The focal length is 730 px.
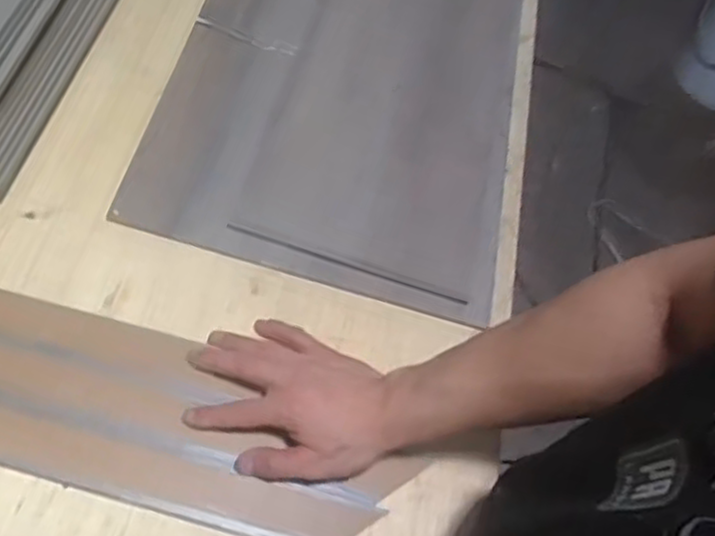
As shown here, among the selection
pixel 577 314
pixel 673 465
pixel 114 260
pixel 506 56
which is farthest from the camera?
pixel 506 56

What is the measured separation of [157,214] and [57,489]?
25.3 cm

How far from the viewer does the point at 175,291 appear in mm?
664

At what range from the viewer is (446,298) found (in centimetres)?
71.1

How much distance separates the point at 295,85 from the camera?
81.3 centimetres

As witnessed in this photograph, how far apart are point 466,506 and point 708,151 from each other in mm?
1734

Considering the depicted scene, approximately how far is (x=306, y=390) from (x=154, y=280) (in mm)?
183

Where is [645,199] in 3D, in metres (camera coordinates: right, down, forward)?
(0.690, -0.178, 1.903)

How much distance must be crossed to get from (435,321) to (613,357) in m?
0.229

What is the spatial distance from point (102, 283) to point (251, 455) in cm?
20.4

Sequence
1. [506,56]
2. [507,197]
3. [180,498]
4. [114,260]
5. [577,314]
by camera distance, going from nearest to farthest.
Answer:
1. [577,314]
2. [180,498]
3. [114,260]
4. [507,197]
5. [506,56]

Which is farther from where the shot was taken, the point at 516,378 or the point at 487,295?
the point at 487,295

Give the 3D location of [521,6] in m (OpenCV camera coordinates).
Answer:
(0.206, -0.334, 0.932)

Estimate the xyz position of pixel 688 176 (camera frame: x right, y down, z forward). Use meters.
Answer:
(0.827, -0.244, 1.991)

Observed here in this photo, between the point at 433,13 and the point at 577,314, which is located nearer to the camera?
the point at 577,314

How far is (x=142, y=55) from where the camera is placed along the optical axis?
30.61 inches

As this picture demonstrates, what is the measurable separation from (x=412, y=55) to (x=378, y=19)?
6.2 cm

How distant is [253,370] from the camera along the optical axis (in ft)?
1.995

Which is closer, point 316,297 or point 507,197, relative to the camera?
point 316,297

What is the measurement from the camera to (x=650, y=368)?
0.479m

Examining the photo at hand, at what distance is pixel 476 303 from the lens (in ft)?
2.340

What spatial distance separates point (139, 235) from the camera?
2.224 ft

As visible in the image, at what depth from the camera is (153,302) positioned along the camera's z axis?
65.4 centimetres
